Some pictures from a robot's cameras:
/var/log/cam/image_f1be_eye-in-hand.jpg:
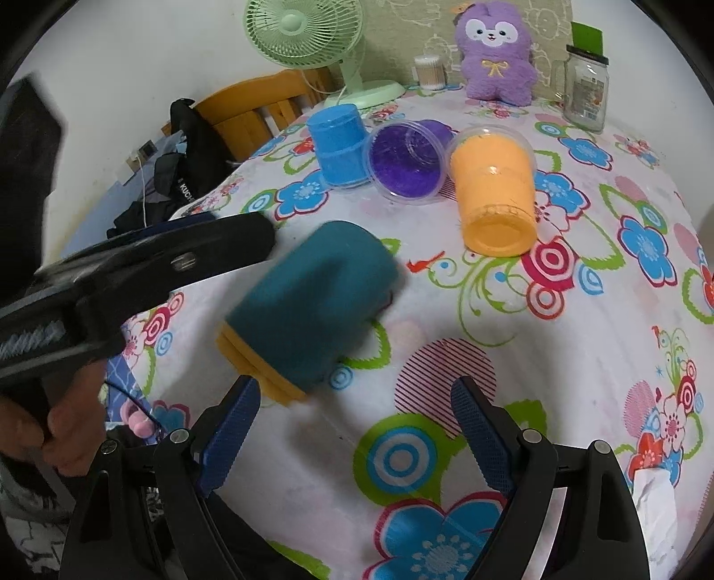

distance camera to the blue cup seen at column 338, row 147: 9.2 in
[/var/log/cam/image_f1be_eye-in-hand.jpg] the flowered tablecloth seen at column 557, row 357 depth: 5.2 in
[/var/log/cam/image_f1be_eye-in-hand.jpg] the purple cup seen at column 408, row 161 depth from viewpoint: 9.7 in
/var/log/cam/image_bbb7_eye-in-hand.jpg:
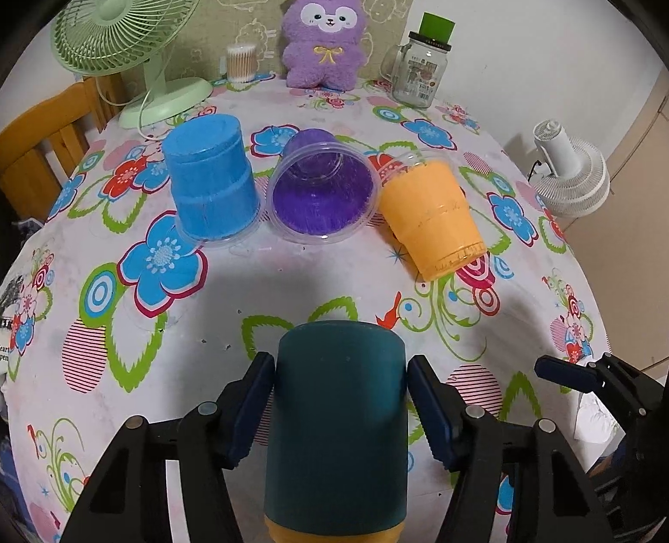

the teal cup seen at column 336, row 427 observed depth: 3.4 in
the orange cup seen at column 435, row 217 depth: 6.4 in
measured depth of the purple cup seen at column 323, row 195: 8.5 in
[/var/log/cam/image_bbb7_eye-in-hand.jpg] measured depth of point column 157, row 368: 5.3 in
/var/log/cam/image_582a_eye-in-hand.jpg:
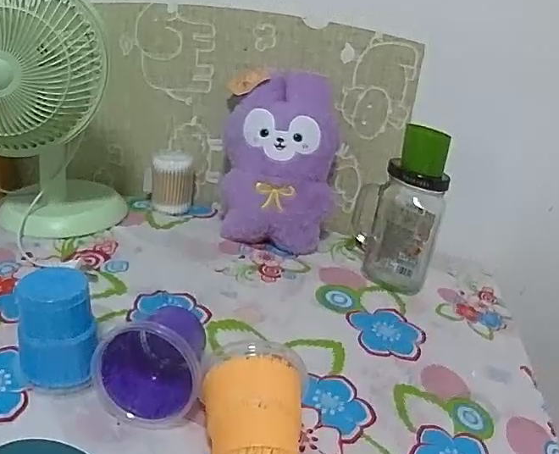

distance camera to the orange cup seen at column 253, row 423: 11.4 in
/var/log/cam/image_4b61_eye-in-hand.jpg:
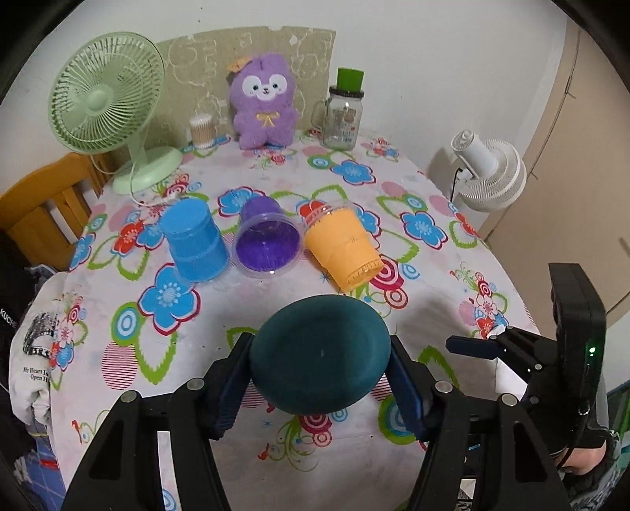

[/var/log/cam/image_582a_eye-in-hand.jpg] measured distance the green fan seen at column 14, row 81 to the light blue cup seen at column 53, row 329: 11.5 in
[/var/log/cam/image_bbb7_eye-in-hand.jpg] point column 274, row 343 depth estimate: 6.2 in
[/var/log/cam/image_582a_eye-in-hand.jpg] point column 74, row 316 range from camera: 13.3 in
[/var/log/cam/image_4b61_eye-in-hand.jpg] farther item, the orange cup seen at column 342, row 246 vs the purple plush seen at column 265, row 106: The purple plush
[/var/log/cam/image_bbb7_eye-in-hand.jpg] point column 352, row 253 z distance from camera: 7.9 in
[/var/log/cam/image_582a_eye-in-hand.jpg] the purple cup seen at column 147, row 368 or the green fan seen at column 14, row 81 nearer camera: The purple cup
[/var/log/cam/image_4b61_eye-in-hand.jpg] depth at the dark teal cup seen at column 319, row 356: 3.7 in
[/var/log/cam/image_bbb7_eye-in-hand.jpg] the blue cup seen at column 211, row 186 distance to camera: 5.8 in
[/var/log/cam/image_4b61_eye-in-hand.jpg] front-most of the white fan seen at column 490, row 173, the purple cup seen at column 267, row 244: The purple cup
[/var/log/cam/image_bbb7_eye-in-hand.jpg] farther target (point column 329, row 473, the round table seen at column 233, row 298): The round table seen at column 233, row 298
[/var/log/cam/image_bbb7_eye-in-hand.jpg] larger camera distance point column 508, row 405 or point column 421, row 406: Point column 508, row 405
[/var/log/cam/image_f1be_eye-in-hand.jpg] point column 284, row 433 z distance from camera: 6.2 in
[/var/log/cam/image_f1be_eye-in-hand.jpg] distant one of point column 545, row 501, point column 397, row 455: Point column 397, row 455
